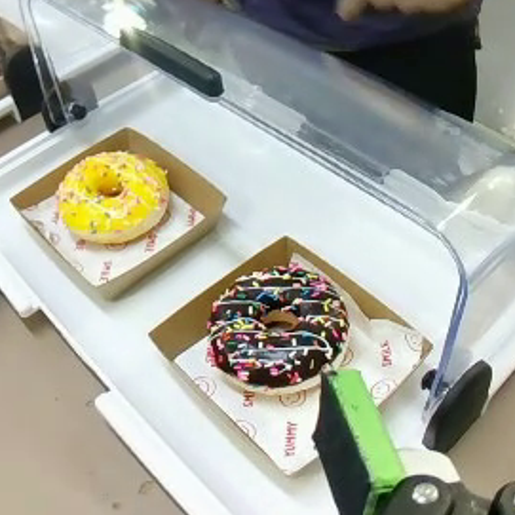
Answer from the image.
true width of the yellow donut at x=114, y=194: 9 centimeters
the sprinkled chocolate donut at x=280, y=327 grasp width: 9 centimeters
